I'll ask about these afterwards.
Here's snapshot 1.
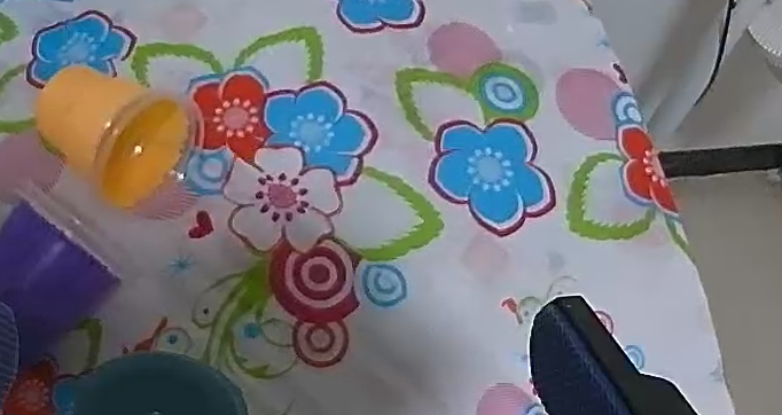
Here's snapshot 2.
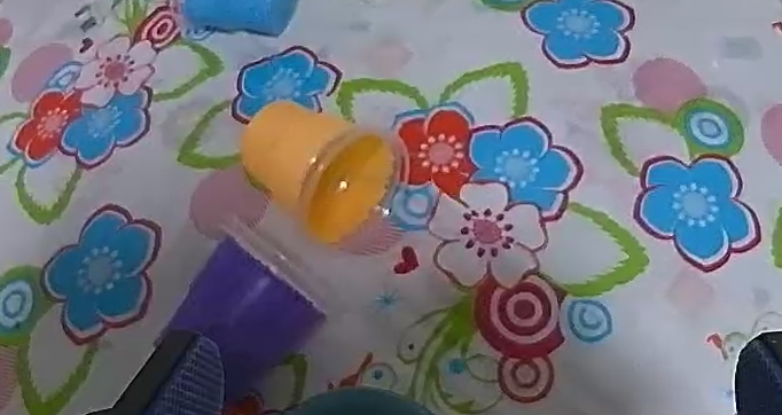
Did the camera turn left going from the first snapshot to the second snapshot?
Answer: yes
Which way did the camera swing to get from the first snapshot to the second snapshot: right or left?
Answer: left
